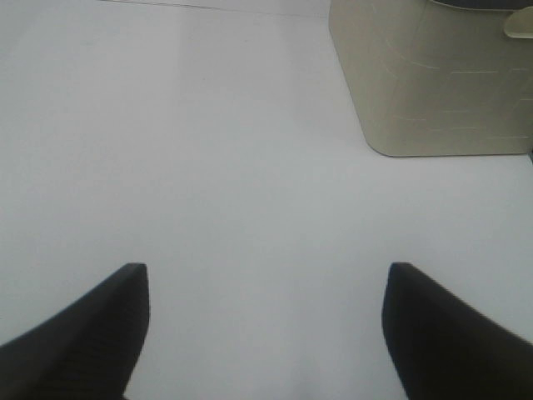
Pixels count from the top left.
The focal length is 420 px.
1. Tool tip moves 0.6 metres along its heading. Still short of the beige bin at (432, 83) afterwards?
no
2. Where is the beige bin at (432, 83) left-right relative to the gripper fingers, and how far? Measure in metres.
right by 0.161 metres
